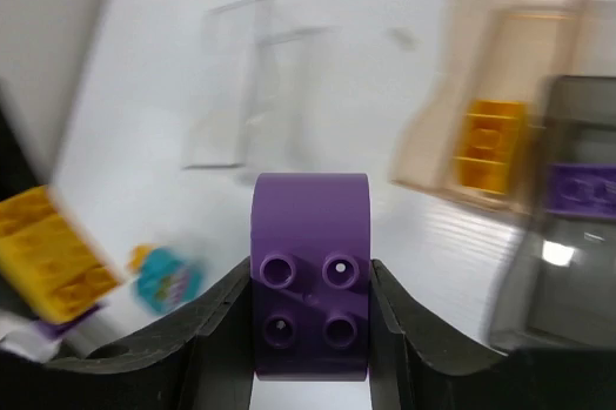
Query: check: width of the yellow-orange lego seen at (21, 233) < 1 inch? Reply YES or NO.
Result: NO
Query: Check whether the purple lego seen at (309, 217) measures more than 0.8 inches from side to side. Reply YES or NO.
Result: YES
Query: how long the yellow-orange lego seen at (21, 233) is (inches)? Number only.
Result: 2.5
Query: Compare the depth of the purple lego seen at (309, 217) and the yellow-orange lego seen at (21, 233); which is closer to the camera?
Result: purple lego
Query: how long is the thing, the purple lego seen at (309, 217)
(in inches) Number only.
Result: 2.2
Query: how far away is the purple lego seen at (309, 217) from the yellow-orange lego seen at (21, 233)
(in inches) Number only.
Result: 6.3
